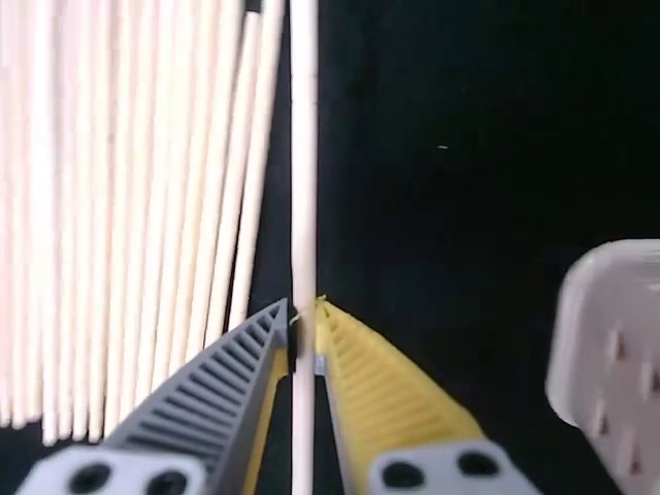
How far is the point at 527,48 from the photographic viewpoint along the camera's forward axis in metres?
0.130

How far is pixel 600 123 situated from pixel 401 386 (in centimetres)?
9.8

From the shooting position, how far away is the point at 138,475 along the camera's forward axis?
7.0 centimetres

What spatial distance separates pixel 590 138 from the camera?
137 millimetres

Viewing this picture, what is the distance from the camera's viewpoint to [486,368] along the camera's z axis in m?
0.163

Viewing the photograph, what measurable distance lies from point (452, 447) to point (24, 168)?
5.61 inches

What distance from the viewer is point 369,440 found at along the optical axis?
8.4cm

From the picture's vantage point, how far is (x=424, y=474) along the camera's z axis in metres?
0.072

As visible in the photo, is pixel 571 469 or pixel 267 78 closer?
pixel 267 78

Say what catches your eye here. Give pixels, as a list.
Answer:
- single chopstick [303,156]

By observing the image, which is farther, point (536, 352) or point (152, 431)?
point (536, 352)

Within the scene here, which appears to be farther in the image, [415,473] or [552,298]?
[552,298]

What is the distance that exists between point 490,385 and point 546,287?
40 mm

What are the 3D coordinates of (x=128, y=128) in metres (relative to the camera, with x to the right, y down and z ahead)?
(-0.057, -0.034, 0.140)

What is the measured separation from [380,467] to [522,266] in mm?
99

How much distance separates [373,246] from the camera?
0.150 m

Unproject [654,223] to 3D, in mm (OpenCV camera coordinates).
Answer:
(103, -6, 145)

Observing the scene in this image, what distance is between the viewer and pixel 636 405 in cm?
12.8
